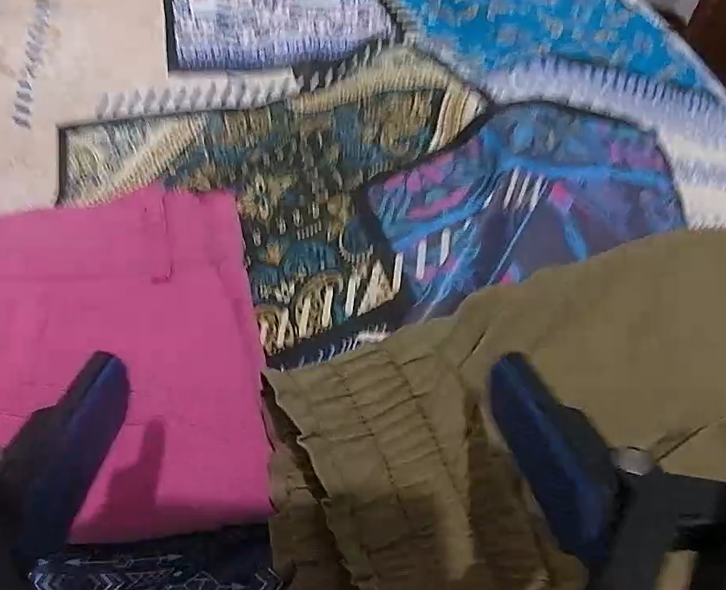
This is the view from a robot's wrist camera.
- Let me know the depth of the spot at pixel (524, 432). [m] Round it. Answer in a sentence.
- The camera is 0.09 m from the spot at pixel (524, 432).
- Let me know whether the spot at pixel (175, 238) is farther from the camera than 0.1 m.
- yes
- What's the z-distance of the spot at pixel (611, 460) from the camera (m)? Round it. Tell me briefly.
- 0.08 m or so.
